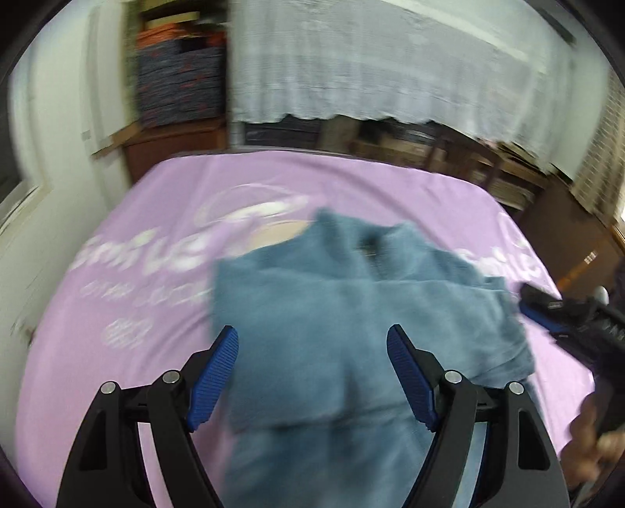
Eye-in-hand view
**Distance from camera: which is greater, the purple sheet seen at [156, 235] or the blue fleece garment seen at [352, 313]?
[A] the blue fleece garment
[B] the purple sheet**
[B]

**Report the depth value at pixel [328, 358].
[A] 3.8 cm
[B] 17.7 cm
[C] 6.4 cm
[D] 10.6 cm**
[B]

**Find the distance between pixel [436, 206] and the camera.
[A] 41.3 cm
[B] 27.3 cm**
[A]

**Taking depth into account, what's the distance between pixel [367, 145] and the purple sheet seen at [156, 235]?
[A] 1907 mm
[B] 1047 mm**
[B]

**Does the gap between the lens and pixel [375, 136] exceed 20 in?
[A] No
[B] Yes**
[B]

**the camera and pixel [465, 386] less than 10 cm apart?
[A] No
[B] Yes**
[B]

